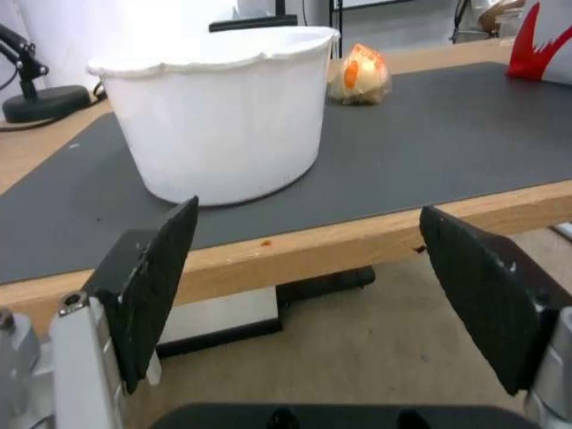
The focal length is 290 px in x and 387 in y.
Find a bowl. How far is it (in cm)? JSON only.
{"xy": [226, 131], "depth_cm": 22.6}
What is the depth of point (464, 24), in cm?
201.1
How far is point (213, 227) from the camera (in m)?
0.240
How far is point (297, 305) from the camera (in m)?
1.241
